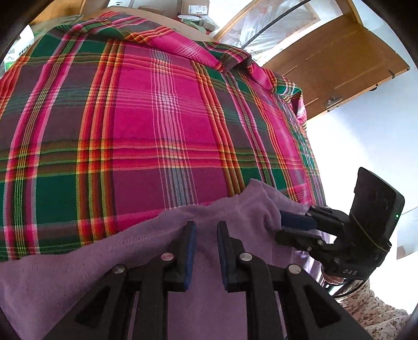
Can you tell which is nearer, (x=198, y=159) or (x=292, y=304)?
(x=292, y=304)

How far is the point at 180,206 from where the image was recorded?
0.134m

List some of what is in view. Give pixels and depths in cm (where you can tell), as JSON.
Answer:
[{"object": "wooden door", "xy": [337, 65]}, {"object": "plaid shirt collar", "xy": [232, 61], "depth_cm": 24.6}, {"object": "purple garment", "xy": [146, 248], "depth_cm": 9.2}]

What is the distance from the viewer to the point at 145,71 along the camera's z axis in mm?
153

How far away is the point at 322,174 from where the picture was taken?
123.7cm

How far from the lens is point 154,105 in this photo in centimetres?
14.8

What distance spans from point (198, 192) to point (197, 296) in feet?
0.301

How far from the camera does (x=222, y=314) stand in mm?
101

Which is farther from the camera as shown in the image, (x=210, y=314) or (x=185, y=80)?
(x=185, y=80)

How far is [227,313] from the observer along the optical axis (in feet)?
0.338

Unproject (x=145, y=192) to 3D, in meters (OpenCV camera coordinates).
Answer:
(-0.049, 0.007, 0.120)

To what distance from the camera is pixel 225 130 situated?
202 millimetres

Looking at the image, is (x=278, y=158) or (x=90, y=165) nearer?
(x=90, y=165)

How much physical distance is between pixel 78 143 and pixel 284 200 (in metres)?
0.238

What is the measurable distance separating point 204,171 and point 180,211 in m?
0.055

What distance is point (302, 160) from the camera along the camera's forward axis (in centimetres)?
35.8

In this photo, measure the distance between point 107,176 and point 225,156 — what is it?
0.129 meters

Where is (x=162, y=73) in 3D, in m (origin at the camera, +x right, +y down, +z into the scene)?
(-0.058, -0.146, 0.169)
